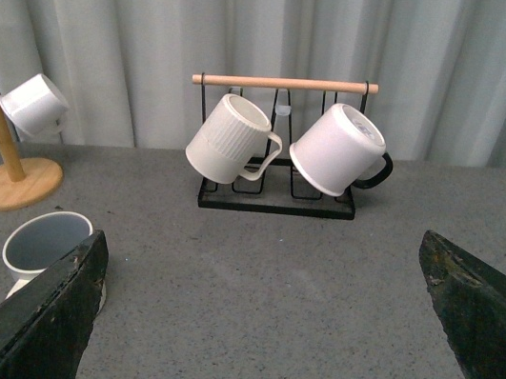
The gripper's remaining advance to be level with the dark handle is thirty-five centimetres.
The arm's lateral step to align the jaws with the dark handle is nineteen centimetres right.
